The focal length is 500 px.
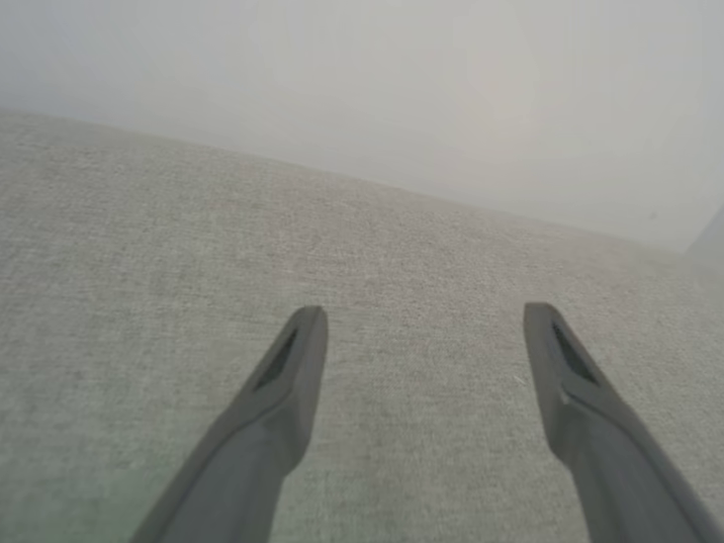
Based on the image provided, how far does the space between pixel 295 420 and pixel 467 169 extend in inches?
19.00

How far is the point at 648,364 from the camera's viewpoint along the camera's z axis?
0.731 feet

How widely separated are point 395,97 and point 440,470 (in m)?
0.392

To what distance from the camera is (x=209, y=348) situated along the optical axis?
0.180m

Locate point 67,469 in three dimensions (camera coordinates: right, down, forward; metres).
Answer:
(-0.075, 0.051, 0.141)

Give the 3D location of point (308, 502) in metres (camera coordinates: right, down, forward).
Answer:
(-0.014, 0.064, 0.146)

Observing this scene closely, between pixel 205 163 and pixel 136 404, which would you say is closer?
pixel 136 404

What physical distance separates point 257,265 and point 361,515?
0.366ft

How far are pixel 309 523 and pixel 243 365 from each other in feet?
0.185

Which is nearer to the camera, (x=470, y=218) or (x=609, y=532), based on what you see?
(x=609, y=532)

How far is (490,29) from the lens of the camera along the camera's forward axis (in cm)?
43.9

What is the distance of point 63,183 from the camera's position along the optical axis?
24.1 cm

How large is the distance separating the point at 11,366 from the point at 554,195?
0.536m

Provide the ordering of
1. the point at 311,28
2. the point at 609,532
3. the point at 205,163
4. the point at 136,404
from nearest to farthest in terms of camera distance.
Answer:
the point at 609,532 → the point at 136,404 → the point at 205,163 → the point at 311,28

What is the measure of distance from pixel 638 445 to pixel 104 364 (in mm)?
155

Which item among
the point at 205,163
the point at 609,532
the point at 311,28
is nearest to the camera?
the point at 609,532

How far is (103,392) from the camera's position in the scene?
160mm

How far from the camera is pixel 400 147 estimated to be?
0.508 metres

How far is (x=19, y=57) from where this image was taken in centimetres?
41.7

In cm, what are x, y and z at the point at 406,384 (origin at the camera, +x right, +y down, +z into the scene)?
(1.7, 4.1, 18.4)

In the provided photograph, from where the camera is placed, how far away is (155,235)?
224 millimetres

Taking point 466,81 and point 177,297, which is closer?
point 177,297

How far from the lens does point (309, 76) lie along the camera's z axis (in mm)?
455
